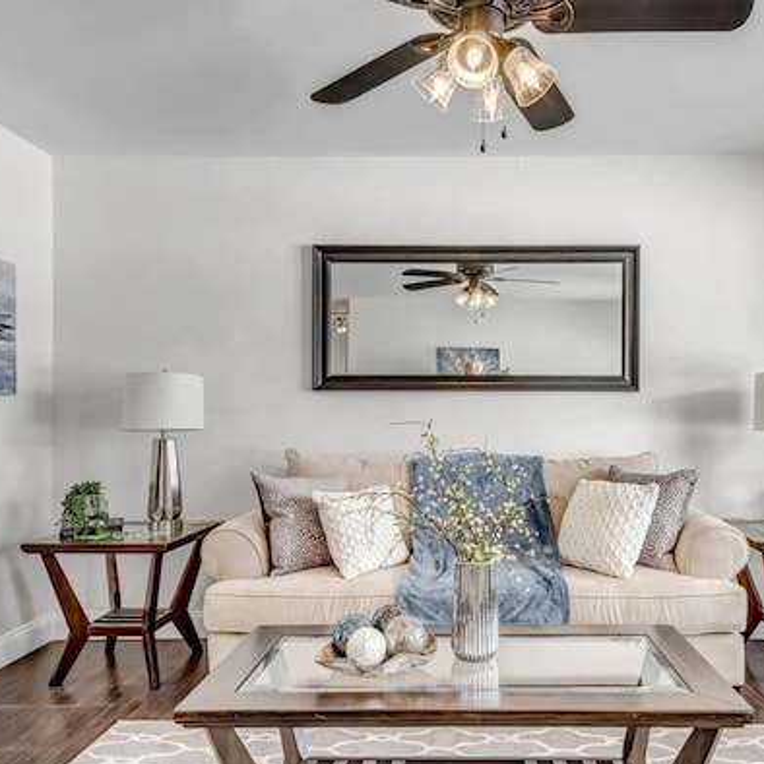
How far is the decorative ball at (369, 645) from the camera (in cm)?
223.2
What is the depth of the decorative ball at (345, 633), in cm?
231.2
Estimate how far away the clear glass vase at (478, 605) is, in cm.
235.9
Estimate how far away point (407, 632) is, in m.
2.326
